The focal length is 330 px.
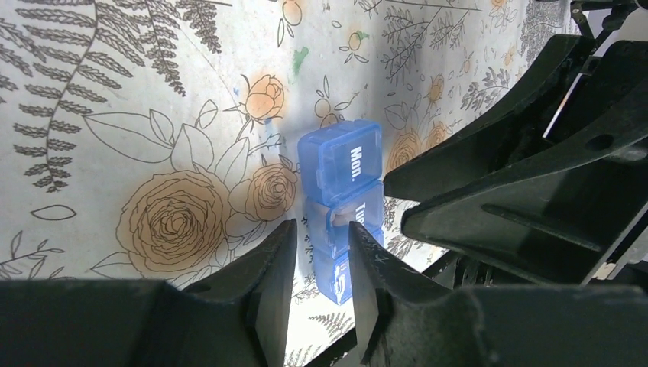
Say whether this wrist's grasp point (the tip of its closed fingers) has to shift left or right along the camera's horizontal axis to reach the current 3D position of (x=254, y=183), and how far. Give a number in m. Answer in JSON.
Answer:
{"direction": "left", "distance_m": 0.027}

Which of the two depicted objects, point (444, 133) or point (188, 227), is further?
point (444, 133)

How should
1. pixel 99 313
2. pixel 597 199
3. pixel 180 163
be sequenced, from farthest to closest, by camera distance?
pixel 597 199 → pixel 180 163 → pixel 99 313

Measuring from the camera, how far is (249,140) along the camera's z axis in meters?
0.129

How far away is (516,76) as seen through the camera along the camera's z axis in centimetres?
33.4

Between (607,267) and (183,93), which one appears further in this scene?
(607,267)

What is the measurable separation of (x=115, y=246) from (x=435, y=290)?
0.097m

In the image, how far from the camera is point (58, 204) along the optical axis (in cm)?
9.0

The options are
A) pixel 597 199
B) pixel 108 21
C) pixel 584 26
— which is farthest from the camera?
pixel 584 26

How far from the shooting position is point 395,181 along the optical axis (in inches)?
7.00

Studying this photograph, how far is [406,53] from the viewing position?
18.8 centimetres

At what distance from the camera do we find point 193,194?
0.118 meters

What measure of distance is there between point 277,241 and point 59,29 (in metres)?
0.083

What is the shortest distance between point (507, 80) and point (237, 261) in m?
0.324

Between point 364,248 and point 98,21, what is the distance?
0.100 m

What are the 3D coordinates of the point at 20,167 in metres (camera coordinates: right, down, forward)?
(-0.078, -0.005, 0.083)

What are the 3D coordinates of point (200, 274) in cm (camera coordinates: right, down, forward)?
(-4.9, 3.5, 12.9)

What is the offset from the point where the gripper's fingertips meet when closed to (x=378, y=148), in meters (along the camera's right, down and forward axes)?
(0.027, -0.036, 0.003)

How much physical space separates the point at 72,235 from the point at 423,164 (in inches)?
5.95

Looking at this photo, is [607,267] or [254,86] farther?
[607,267]

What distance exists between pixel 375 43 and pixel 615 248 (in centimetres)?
13.8

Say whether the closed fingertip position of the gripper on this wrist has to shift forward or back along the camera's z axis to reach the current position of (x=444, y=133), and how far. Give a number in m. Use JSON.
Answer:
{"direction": "forward", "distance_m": 0.099}

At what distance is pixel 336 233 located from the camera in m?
0.150

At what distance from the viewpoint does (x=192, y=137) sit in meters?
0.112

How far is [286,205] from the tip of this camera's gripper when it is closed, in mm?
19

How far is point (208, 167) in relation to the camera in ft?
0.392

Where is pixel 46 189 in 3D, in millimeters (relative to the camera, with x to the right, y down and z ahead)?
(-75, 1, 88)
